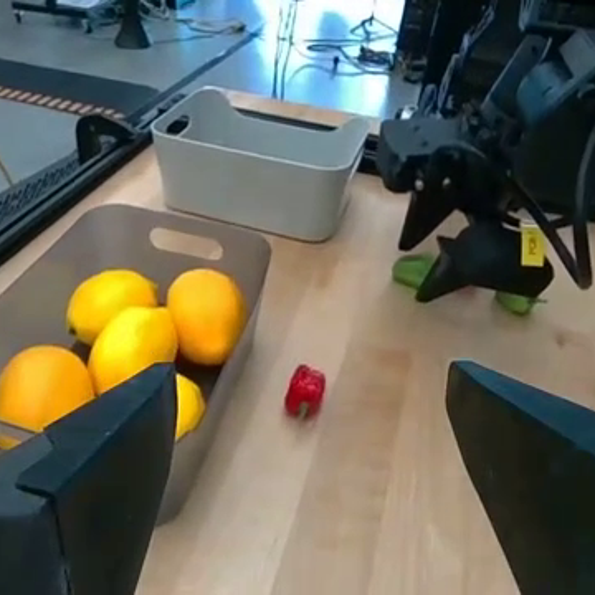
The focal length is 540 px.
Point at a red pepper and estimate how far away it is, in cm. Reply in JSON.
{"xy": [304, 394], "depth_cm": 34.5}
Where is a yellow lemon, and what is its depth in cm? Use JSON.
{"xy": [118, 288], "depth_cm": 36.3}
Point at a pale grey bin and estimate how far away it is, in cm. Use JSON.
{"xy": [257, 172], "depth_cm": 47.8}
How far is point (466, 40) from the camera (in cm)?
53.1
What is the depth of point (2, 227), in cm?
47.3
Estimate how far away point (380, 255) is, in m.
0.507
